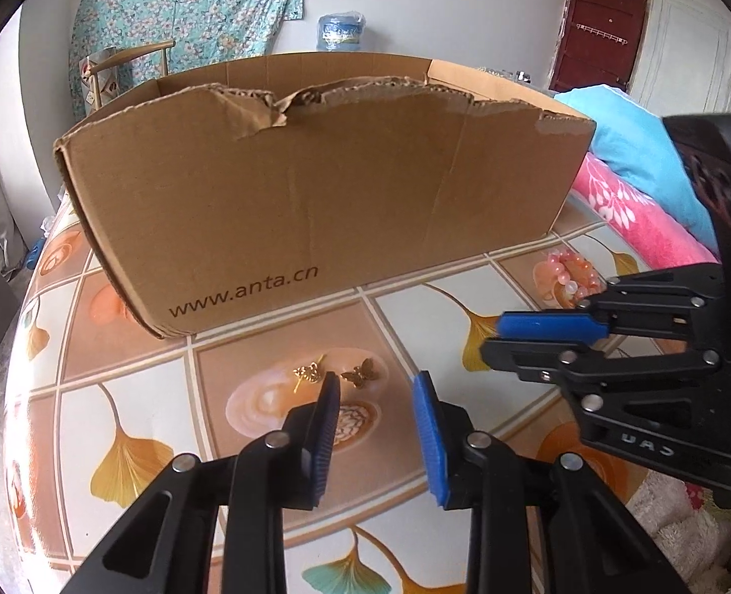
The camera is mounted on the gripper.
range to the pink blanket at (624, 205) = 11.5 in
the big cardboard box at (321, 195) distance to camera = 4.7 in
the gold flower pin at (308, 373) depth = 5.3 in
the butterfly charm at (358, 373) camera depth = 5.4 in
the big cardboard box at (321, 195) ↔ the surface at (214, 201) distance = 1.7 in
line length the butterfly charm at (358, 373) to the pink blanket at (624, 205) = 16.3 in
